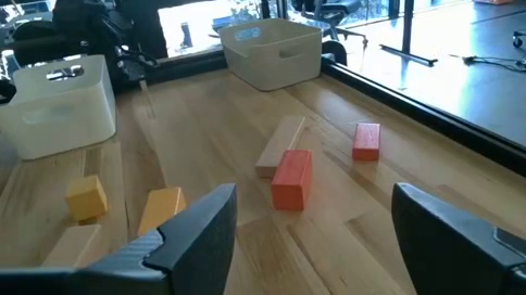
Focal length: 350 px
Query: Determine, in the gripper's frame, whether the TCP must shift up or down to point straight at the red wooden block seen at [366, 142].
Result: down
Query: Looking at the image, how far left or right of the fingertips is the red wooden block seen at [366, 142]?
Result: right by 82 millimetres
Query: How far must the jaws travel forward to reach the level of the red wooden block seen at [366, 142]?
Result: 280 millimetres
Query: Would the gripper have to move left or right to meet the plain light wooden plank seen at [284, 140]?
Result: left
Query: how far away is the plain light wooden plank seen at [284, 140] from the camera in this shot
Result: 428 millimetres
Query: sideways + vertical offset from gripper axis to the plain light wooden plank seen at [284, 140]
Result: left by 13 millimetres, then down by 98 millimetres
